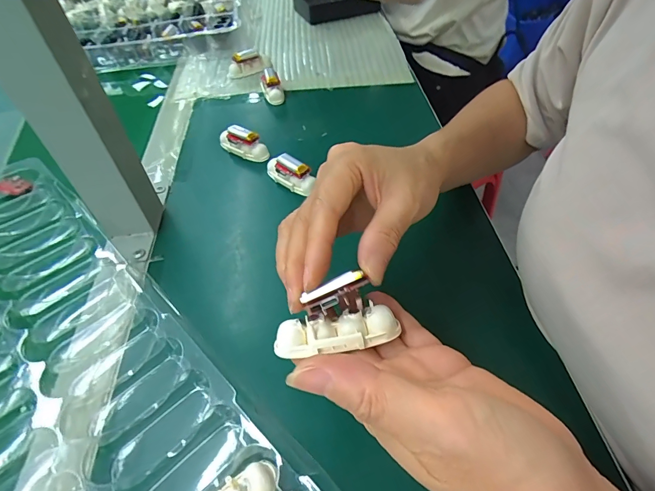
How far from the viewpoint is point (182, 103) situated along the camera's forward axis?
0.49 metres

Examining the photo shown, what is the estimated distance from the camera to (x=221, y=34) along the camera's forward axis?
581mm

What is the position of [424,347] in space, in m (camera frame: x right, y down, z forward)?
(0.049, 0.052, 0.190)

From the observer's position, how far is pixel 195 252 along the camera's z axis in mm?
332

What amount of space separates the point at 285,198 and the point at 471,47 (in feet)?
1.79

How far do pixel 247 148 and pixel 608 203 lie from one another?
32.5 cm

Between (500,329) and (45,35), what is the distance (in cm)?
35.9

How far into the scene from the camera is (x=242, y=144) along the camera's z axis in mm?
405

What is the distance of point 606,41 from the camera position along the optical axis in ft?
0.70

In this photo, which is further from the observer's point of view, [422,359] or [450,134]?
[450,134]

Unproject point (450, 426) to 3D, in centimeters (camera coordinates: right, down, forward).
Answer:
(4.0, 5.9, 12.2)

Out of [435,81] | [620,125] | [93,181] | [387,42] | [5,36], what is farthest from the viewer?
[435,81]

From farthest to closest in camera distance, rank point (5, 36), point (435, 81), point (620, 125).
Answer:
1. point (435, 81)
2. point (5, 36)
3. point (620, 125)

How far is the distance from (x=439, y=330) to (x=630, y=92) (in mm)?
199

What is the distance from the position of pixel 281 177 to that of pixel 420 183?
0.599ft

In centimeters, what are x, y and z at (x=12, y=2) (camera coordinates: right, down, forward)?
(-16.7, -12.9, 21.0)

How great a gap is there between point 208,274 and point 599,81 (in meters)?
0.30

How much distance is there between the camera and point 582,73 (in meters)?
0.23

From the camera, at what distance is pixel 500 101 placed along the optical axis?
1.129 ft

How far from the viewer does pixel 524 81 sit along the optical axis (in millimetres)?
328

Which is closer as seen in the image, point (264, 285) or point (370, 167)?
point (370, 167)

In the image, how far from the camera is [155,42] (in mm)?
570

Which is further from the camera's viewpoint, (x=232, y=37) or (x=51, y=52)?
(x=232, y=37)
